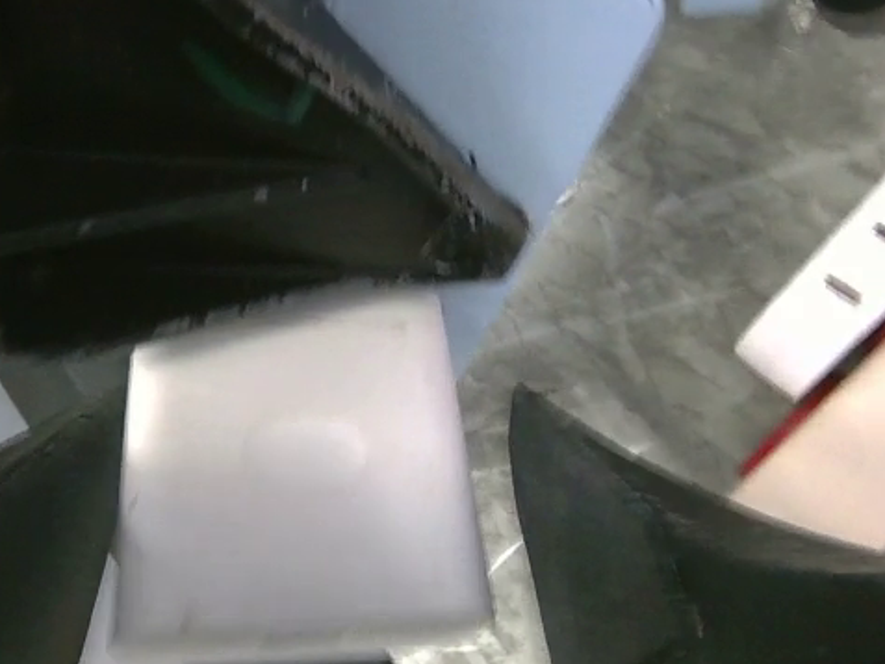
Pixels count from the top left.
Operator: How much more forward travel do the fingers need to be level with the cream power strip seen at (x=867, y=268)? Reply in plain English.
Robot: For the fingertips to be even with the cream power strip seen at (x=867, y=268), the arm must advance 1.7 cm.
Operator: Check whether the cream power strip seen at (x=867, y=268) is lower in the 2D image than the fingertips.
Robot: No.
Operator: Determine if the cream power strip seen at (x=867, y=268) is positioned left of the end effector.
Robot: No.
